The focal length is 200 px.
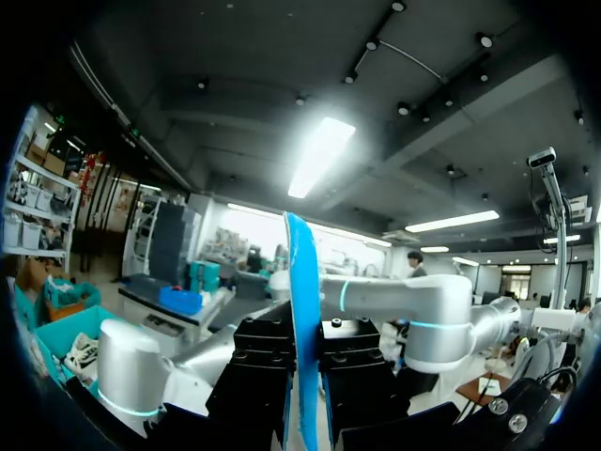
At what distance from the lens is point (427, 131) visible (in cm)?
150.4

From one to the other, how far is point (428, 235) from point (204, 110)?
18.290ft

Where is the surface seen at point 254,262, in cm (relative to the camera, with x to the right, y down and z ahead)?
(-110.2, 69.5, 417.6)

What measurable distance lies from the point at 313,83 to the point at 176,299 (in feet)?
8.029

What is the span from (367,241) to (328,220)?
116.4 centimetres

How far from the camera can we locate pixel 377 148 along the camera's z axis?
2.484 meters

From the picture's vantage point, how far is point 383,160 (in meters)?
2.358

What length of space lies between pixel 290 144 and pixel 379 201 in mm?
2219

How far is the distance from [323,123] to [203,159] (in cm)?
342.1

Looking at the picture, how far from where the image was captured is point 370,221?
4.884 m

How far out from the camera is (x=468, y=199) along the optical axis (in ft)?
8.583

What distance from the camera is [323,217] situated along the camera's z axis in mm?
4752

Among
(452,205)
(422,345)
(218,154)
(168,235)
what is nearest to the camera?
(422,345)

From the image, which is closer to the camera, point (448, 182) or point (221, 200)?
point (448, 182)

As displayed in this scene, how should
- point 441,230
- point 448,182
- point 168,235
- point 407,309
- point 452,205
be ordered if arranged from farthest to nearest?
point 441,230 > point 452,205 > point 448,182 > point 168,235 > point 407,309

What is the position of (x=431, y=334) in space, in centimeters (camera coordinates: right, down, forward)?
(21.3, 17.7, 25.3)

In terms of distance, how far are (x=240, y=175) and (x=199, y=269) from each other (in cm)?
316.9

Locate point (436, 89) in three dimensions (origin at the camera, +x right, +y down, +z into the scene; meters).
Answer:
(1.292, -1.396, 1.269)

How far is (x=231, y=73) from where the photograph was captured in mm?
1705

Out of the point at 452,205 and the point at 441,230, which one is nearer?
the point at 452,205

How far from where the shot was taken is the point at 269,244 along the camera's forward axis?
4816 mm

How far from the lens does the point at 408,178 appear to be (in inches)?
100.68

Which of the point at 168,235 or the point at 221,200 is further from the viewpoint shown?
the point at 221,200
